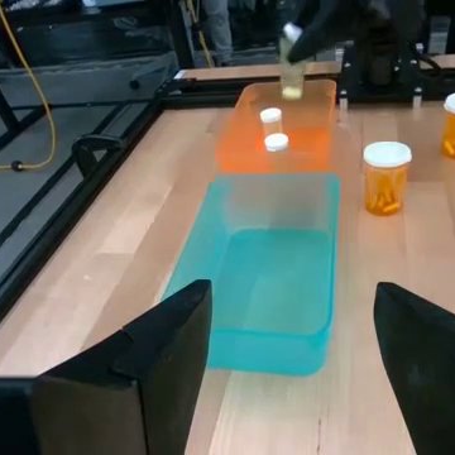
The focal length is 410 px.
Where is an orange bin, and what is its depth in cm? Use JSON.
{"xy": [243, 156], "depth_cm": 45.2}
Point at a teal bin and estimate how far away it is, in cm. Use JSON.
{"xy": [259, 248], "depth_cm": 42.6}
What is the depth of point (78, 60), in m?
3.512
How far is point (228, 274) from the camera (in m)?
0.404
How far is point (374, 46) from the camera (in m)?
0.579
